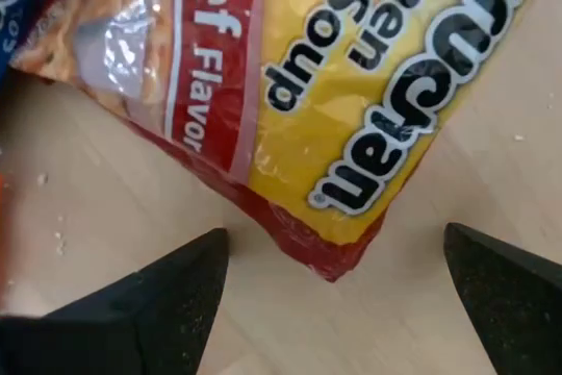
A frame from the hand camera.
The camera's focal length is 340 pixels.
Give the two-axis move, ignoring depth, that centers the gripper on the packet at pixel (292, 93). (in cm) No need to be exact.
left by 1cm / up by 5cm
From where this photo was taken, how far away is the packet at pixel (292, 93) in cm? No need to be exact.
7cm
